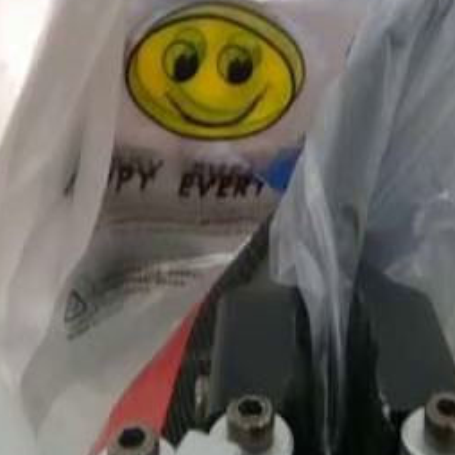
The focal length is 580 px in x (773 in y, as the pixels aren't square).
What is the real-world size of the yellow smiley at pixel (217, 72) at its longest (centimeters)?
11.2 centimeters, roughly.
Give me the depth of the yellow smiley at pixel (217, 72). [centimeters]
Estimated at 37.4 centimeters.
